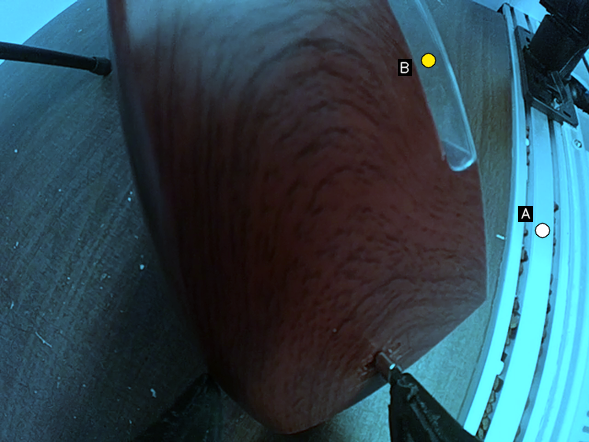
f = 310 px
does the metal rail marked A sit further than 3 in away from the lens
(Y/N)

Y

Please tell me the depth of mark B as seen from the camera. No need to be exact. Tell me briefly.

Maybe 10 in.

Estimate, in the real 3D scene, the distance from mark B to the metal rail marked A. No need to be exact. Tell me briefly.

They're about 7 in apart.

